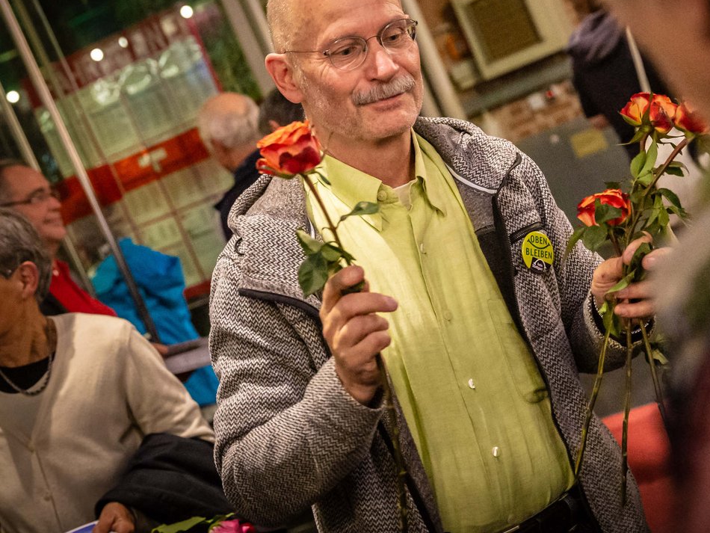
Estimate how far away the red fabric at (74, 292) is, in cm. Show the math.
Opposite edges: (55, 259), (113, 316)
Physical span ≈ 37.9 cm
Apparent span = √((113 − 55)² + (316 − 259)²) = 81 px
Focal length ≈ 840 px
Depth = focal length × physical span ÷ apparent span = 840 × 37.9 ÷ 81 = 393.0 cm
